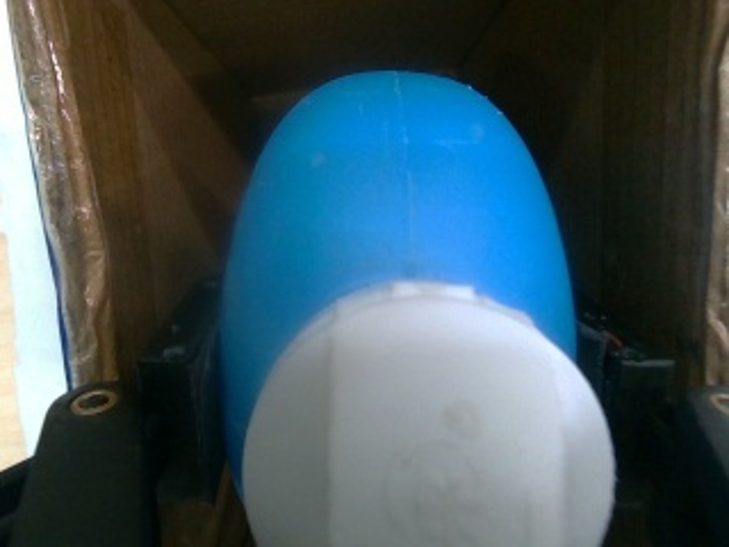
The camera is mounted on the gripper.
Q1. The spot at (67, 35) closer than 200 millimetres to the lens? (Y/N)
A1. Y.

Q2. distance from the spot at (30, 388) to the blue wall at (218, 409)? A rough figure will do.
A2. Not in the image.

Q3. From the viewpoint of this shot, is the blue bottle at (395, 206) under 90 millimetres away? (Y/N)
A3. Y.

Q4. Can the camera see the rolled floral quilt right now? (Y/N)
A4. N.

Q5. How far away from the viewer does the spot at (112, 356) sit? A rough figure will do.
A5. 67 millimetres.

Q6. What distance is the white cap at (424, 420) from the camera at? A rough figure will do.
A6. 54 millimetres.

